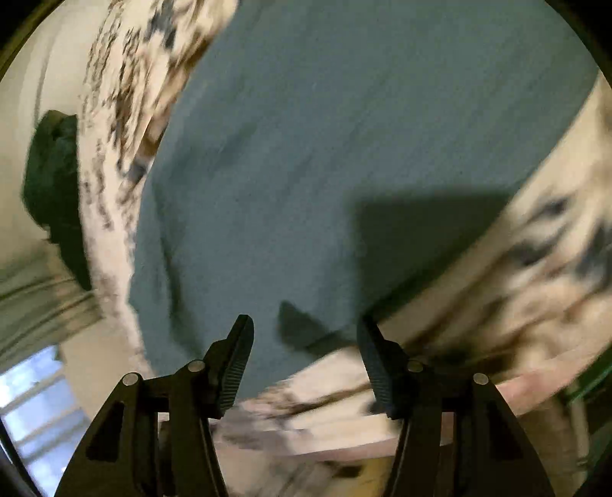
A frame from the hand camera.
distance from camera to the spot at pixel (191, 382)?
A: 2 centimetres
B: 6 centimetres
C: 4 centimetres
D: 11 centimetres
B: 6 centimetres

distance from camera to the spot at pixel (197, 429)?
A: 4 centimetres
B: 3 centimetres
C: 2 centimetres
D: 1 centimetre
A: 4 centimetres

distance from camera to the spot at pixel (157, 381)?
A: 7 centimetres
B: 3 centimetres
A: 7 centimetres

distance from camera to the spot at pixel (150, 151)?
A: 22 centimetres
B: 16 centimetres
A: 22 centimetres

